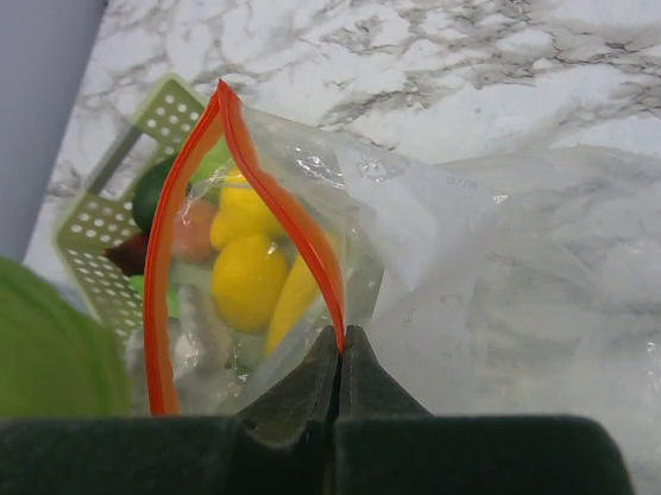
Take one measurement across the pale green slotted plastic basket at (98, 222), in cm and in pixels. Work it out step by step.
True size ≈ 21.2 cm
Edge pixels: (89, 308), (152, 89)
Size in pixels = sqrt((152 - 89)^2 + (308 - 89)^2) = 228 px
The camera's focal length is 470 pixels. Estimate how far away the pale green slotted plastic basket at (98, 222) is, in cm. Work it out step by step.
Distance from the camera = focal length * true size / size in pixels = 470 * 21.2 / 228 = 43.7 cm
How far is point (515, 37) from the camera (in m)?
0.383
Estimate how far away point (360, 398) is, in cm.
8.8
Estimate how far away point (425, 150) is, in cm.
39.7
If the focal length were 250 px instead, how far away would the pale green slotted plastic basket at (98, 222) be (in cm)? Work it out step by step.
Distance from the camera = focal length * true size / size in pixels = 250 * 21.2 / 228 = 23.2 cm
